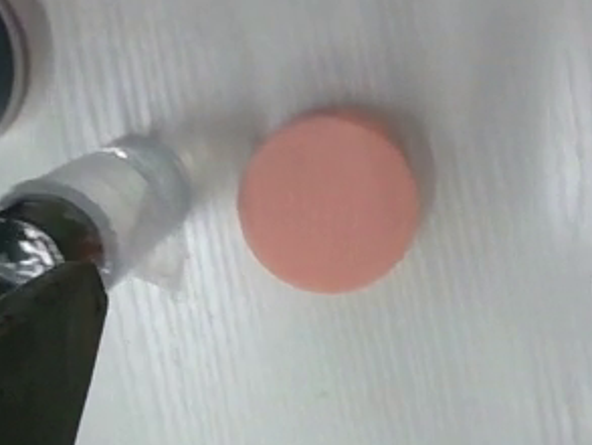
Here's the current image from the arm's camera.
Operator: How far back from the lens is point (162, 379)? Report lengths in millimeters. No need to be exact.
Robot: 305 mm.
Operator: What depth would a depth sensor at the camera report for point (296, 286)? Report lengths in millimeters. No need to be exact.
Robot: 271 mm.
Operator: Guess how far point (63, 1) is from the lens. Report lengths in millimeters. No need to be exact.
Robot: 277 mm.
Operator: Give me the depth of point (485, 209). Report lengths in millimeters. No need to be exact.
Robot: 272 mm.
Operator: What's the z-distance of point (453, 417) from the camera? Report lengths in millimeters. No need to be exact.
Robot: 292 mm.
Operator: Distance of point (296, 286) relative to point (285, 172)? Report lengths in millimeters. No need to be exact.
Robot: 35 mm.
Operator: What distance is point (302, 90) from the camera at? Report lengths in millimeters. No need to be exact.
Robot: 272 mm.
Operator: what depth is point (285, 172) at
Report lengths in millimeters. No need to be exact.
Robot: 263 mm.
